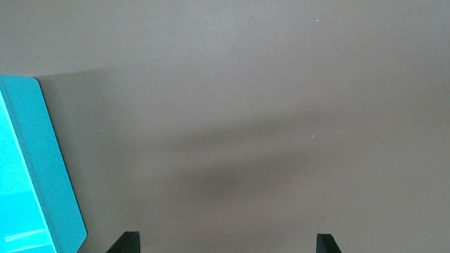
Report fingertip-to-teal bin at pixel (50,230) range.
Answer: ~16.1 inches
